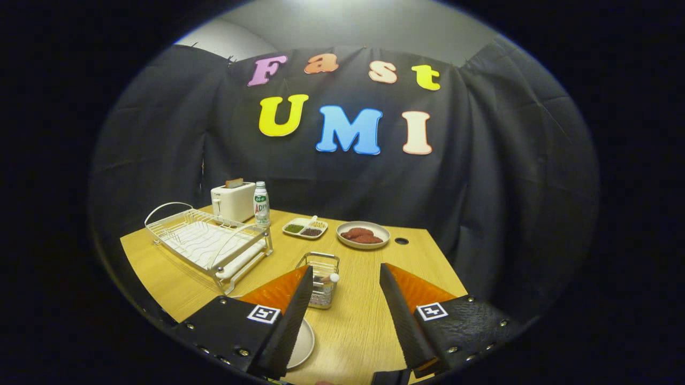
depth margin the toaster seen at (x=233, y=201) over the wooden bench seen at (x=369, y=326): 329mm
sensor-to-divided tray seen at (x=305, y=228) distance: 661mm
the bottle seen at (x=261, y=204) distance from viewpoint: 609mm
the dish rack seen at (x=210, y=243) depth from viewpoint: 412mm
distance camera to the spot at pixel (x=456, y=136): 787mm
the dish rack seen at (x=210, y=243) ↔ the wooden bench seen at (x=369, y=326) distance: 517mm
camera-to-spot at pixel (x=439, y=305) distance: 65mm
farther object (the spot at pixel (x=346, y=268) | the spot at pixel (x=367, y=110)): the spot at pixel (x=367, y=110)
